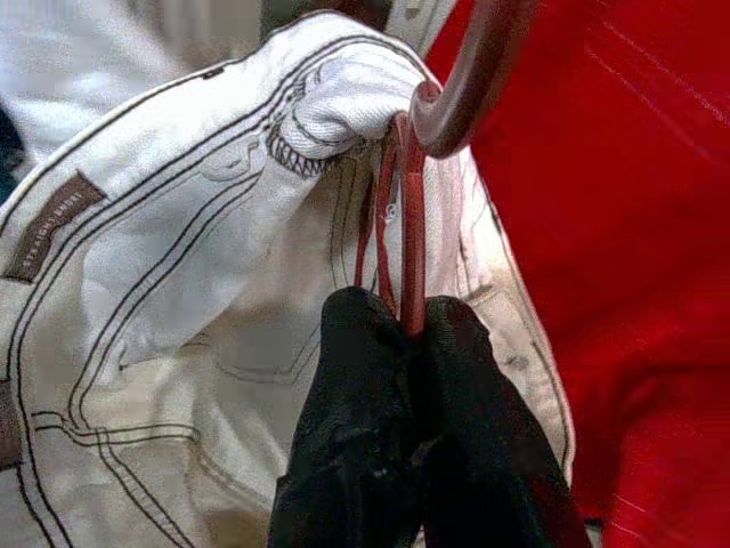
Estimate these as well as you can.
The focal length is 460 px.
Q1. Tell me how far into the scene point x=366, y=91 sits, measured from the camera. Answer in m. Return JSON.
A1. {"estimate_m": 0.119}

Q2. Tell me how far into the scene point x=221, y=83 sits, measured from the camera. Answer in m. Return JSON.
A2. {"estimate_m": 0.151}

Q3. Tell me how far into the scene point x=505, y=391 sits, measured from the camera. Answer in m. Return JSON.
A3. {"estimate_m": 0.068}

